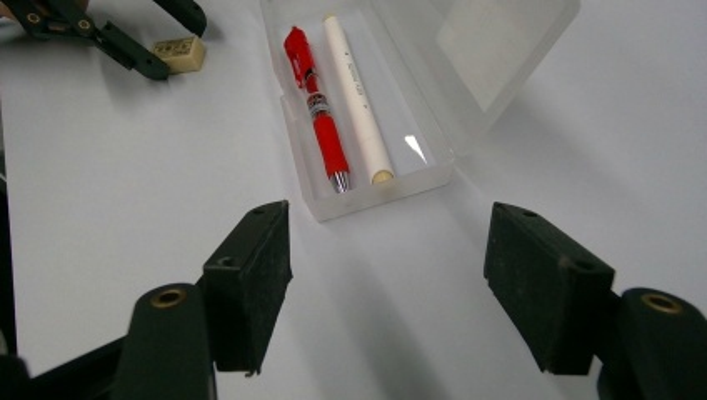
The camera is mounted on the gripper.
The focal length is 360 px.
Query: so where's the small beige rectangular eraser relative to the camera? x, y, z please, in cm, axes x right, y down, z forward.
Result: (-11.6, -10.0, 24.4)
